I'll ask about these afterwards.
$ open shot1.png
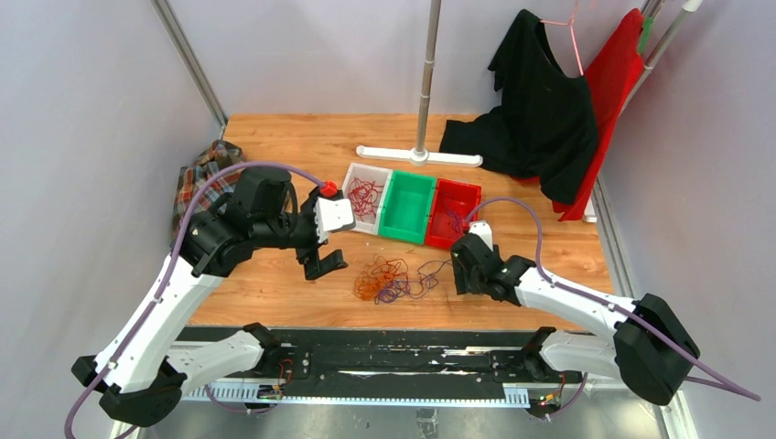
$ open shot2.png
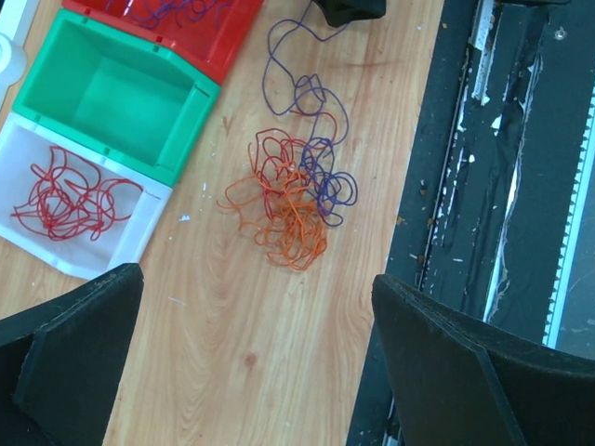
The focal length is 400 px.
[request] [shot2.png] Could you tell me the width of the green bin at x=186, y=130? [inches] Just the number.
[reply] 4.7
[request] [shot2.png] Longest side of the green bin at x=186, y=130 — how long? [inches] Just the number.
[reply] 7.3
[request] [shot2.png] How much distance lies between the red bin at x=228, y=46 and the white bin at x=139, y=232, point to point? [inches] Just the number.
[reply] 8.6
